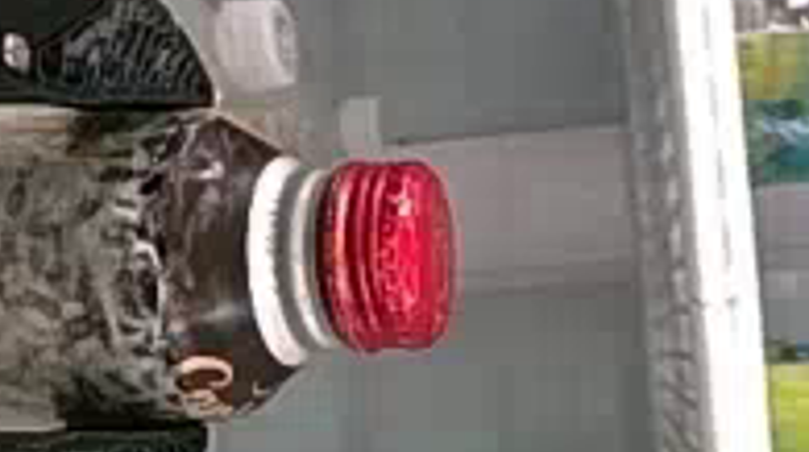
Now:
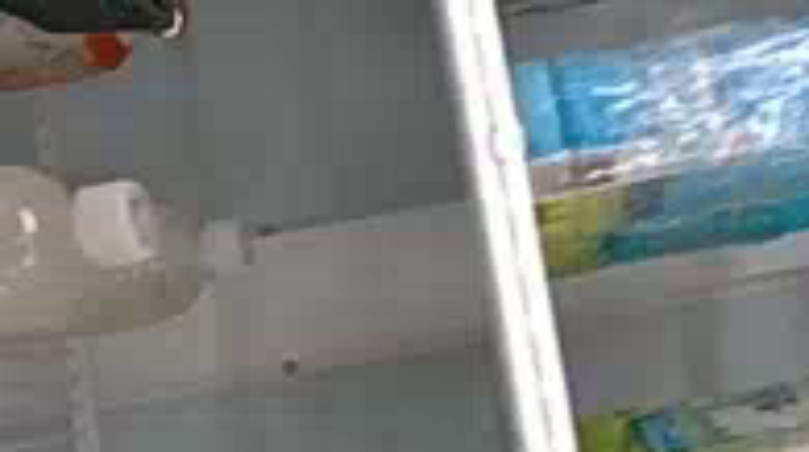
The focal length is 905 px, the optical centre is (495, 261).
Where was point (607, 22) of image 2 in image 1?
out of view
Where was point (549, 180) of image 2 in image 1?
[745, 12]
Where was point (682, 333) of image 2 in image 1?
out of view
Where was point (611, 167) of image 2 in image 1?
out of view
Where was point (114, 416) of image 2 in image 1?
hidden
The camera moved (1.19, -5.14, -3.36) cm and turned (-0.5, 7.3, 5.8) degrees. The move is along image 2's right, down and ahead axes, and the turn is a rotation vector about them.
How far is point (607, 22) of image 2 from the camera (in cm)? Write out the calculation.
Match in image 1: out of view, so can't triangulate
Depth by eye ≈ 61.1 cm
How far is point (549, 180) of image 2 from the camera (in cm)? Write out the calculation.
Match in image 1: (745, 12)
Lens distortion: small
Without the rotation = (745, 12) rotated by (0.5, -7.3, -5.8) degrees = (599, -8)
Shift in y = -8 - 180 = -188 px
Pixels from centre = -8 - 261 = -269 px
Depth = (focal length × move down - pixels from centre × move ahead) / shift = (905 × (-5.14) - (-269) × (-3.36)) / (-188) = (-4651.7 - 903.84) / (-188) = -5555.54 / (-188) = 29.6 cm
